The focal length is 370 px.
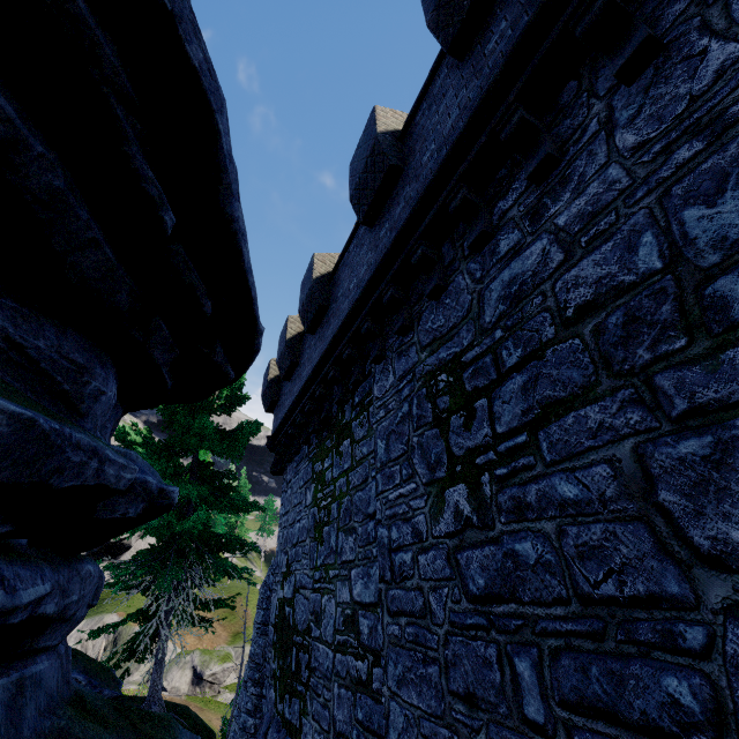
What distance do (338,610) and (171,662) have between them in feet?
127

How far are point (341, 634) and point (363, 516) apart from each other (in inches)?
80.7

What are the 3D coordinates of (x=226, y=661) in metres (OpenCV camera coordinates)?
(-13.04, 26.66, 33.78)

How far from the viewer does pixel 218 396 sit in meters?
14.4

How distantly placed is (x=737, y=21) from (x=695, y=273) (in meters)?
1.76

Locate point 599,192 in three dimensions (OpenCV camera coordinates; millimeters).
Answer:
(2032, -1564, 3260)

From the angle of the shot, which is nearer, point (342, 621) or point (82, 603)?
point (82, 603)

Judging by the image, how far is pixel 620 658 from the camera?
96.0 inches

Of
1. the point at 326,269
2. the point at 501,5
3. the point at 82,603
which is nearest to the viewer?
the point at 82,603

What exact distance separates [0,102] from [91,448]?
2.10 meters

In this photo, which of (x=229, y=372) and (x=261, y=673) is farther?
(x=261, y=673)

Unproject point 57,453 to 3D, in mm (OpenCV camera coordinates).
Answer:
(-1814, 486, 2146)

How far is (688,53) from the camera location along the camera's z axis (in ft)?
9.09

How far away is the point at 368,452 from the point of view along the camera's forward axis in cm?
678

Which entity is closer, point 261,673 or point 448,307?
point 448,307

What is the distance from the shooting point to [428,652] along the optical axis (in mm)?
4207

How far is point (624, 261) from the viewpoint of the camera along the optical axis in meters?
2.93

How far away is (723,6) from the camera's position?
103 inches

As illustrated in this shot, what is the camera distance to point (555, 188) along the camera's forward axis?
148 inches

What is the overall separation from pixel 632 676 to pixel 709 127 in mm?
3690

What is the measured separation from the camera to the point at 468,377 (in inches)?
177

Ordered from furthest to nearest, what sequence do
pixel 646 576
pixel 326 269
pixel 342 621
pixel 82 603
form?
pixel 326 269 → pixel 342 621 → pixel 82 603 → pixel 646 576

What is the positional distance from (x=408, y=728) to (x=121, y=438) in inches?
466
